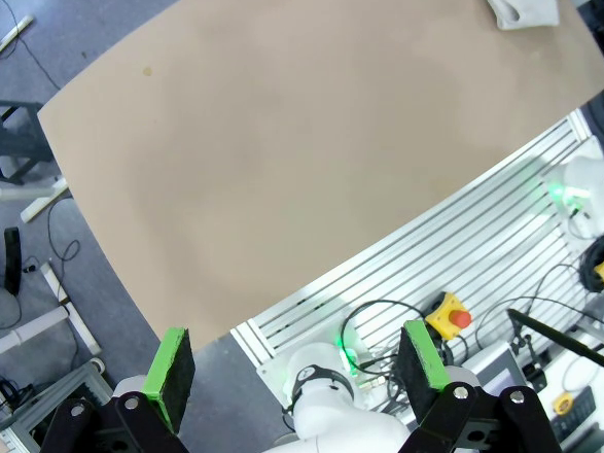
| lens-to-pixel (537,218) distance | 79.6 cm |
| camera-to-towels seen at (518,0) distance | 58.4 cm |
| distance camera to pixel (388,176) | 64.8 cm |
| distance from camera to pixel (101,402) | 146.6 cm |
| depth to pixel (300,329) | 81.3 cm |
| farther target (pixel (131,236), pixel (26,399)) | Pixel (26,399) |
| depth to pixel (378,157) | 64.5 cm |
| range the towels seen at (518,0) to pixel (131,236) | 91.8 cm |
